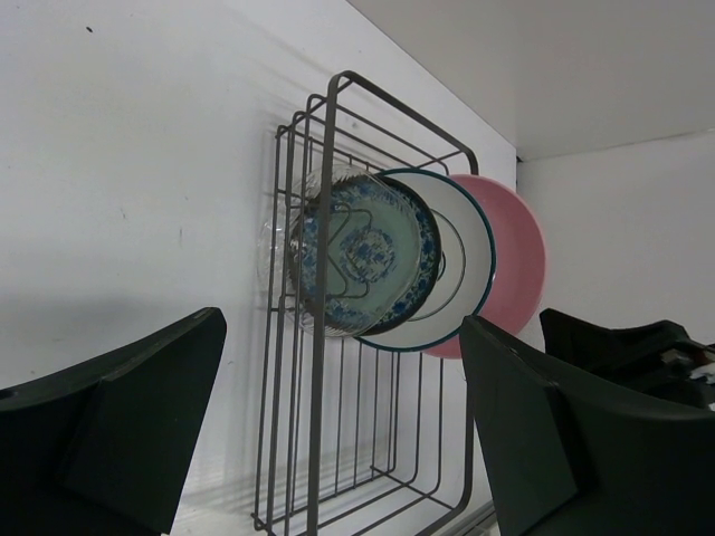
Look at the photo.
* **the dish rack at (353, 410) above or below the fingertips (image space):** below
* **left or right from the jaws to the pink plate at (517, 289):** right
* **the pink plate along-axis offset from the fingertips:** 19 cm
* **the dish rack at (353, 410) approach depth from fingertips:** 12 cm
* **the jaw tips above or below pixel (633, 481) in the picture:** above
